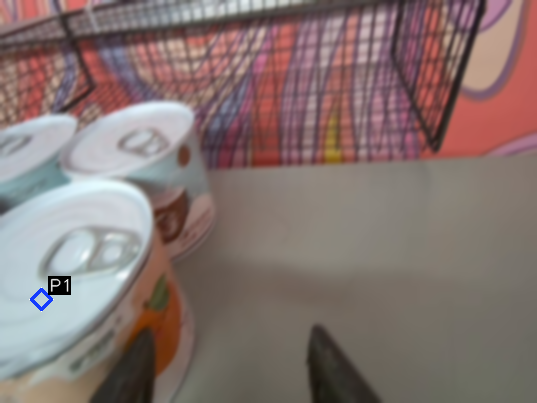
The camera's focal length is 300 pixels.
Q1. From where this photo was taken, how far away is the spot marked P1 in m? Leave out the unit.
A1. 0.087

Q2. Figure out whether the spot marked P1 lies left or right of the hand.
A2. left

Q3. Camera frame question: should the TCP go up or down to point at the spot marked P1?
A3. up

